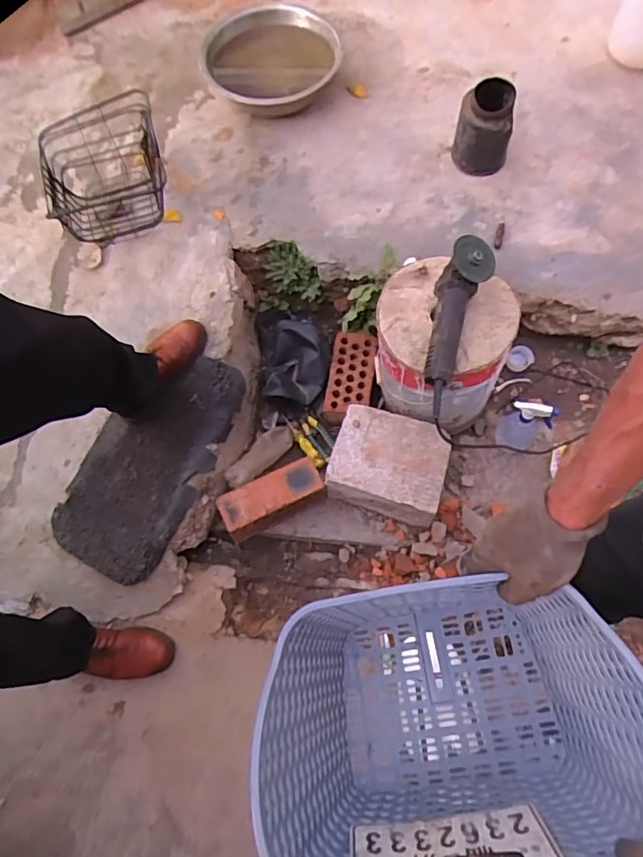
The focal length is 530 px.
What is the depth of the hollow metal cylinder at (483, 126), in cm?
130.0
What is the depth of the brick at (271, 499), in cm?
122.1
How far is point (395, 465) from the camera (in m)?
1.146
